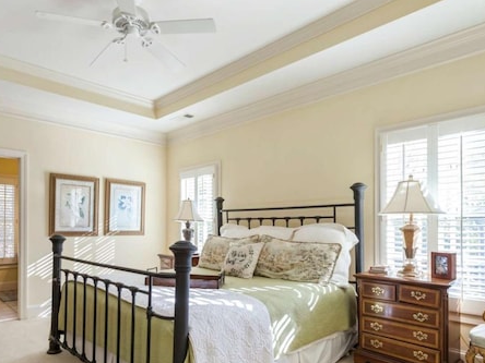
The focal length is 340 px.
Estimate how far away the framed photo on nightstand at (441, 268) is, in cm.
260.5
